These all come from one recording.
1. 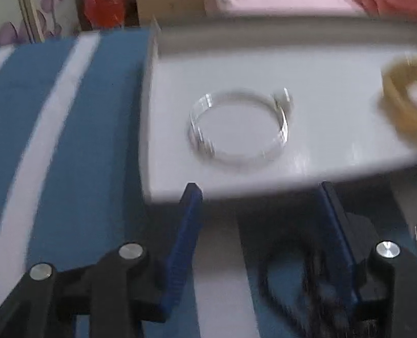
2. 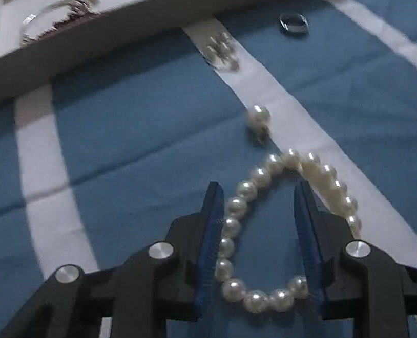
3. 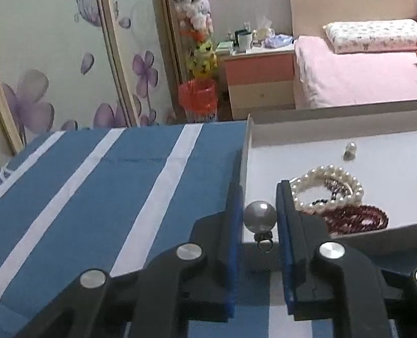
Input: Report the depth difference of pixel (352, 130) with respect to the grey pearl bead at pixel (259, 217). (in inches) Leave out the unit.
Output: 9.1
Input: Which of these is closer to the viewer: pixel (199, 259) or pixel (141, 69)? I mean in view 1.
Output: pixel (199, 259)
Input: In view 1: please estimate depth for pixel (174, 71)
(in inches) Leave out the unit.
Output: 10.7
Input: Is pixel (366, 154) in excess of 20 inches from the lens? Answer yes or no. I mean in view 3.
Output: no
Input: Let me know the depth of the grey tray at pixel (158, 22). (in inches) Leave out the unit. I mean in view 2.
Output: 7.7
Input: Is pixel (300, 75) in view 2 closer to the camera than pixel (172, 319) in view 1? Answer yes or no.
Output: no
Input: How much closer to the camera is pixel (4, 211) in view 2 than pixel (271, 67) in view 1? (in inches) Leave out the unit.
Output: 5.4
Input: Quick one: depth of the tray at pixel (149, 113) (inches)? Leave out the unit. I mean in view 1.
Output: 8.0
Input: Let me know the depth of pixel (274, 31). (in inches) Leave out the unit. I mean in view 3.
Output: 74.1
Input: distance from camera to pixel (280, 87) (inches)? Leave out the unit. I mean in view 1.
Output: 9.9
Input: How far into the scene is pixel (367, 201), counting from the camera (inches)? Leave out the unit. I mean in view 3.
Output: 10.0
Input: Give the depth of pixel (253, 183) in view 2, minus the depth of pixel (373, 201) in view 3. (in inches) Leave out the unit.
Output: -4.7
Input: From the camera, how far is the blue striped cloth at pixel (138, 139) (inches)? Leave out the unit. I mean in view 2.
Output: 6.1
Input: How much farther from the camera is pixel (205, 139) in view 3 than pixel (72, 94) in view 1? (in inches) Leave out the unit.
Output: 5.9
